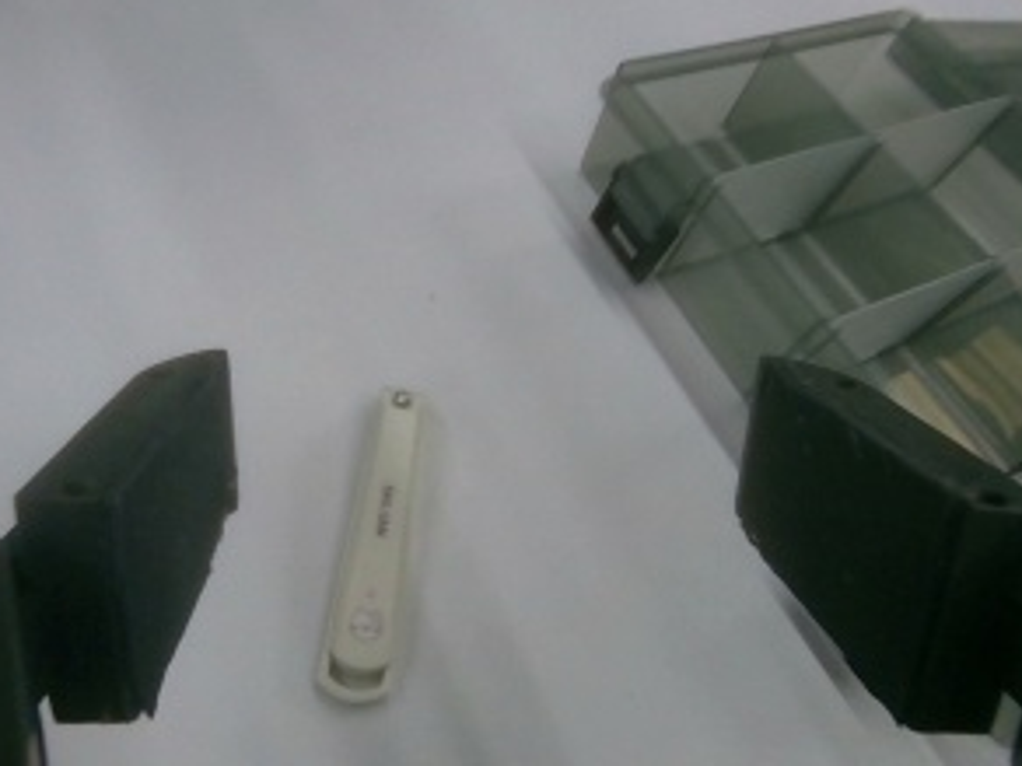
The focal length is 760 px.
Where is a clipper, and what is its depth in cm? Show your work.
Pixel: (379, 547)
Edge pixels: (353, 702), (410, 393)
Apparent span = √((410 − 353)² + (702 − 393)²) = 314 px
Physical span ≈ 7.0 cm
Depth = focal length × physical span / apparent span = 760 × 7.0 / 314 = 16.9 cm
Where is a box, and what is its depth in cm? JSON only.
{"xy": [904, 225], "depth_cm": 21.9}
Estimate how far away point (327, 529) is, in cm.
17.7
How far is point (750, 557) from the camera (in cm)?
19.0
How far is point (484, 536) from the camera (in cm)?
18.2
